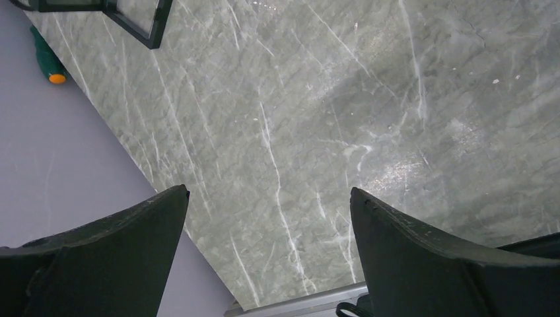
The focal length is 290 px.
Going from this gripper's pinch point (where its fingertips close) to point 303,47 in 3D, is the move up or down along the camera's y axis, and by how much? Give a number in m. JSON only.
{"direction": "up", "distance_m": 0.106}

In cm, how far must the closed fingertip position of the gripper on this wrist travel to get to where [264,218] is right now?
16.3

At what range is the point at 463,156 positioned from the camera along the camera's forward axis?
206 mm

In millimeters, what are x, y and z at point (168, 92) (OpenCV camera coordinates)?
(-114, -70, 294)

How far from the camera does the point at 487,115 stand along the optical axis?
191mm

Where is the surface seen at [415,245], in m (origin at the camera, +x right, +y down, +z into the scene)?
(0.038, 0.023, 0.078)

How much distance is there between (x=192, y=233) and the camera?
363 millimetres

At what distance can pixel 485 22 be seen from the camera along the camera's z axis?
0.571 feet

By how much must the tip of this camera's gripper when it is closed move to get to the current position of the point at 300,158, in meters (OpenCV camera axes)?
(0.026, -0.019, 0.112)

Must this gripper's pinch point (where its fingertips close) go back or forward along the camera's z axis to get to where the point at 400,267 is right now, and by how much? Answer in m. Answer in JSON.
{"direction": "back", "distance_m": 0.062}

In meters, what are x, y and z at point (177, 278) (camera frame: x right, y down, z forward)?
(-0.125, 0.146, 0.351)

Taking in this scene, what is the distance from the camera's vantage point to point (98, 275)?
7.7 centimetres

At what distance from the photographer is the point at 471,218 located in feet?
0.72

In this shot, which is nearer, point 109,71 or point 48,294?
point 48,294

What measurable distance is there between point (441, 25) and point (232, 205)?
249 mm

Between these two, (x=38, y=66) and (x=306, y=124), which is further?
(x=38, y=66)

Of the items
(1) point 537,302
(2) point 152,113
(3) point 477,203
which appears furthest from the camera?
(2) point 152,113

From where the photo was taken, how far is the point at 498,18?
0.17 meters

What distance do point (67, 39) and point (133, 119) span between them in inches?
4.62

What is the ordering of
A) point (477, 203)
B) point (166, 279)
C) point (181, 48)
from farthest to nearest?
1. point (181, 48)
2. point (477, 203)
3. point (166, 279)

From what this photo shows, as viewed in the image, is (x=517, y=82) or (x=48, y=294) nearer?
(x=48, y=294)

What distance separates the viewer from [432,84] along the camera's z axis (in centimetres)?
19.8

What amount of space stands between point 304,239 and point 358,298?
82 millimetres

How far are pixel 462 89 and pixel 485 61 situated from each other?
2.0 cm

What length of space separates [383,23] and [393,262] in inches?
6.63

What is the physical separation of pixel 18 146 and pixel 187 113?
18.2cm

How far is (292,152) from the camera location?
0.862ft
